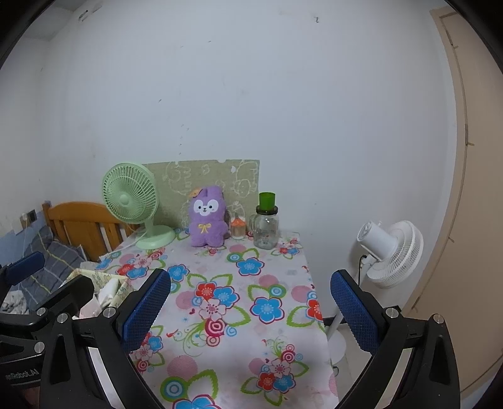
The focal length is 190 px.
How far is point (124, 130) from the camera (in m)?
0.664
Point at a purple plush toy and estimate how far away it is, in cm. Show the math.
Position in the image: (208, 227)
Edge pixels: (204, 187), (210, 245)
Span in pixels = √((210 − 204)² + (245 − 187)²) = 58 px
Physical span ≈ 22.3 cm
Depth = focal length × physical span ÷ span in pixels = 190 × 22.3 ÷ 58 = 73.1 cm
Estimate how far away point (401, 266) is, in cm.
50.6
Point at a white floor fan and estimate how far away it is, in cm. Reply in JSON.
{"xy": [395, 249], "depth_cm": 58.0}
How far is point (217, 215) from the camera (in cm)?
68.7
